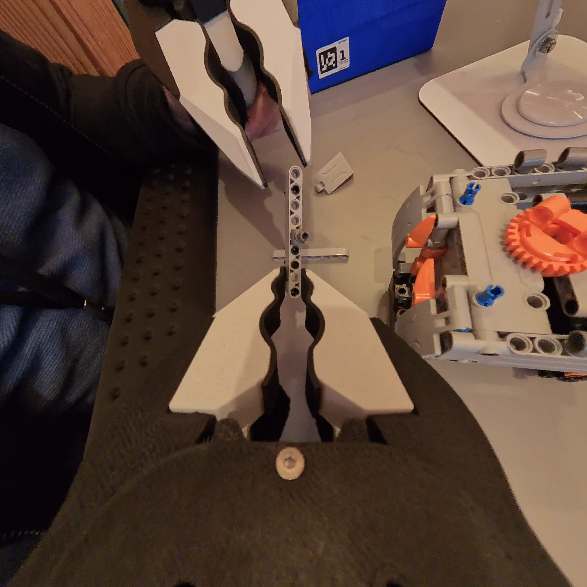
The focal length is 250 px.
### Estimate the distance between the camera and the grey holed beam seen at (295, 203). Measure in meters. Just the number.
0.138

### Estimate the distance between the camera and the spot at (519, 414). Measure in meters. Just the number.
0.152

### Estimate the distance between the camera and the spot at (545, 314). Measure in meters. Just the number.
0.087

